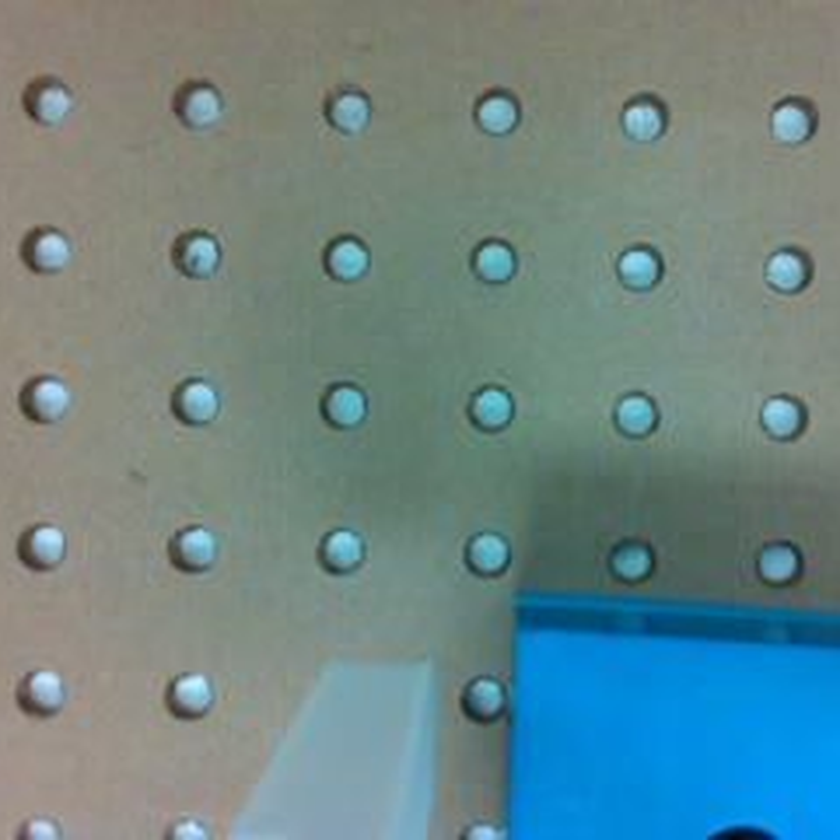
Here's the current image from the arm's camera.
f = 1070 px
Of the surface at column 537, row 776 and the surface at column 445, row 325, the surface at column 445, row 325 is lower.
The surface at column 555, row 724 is 31 millimeters above the table.
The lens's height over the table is 180 millimeters.
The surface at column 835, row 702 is 31 millimeters above the table.
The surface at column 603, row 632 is 29 millimeters above the table.
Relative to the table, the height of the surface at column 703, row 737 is 31 millimeters.
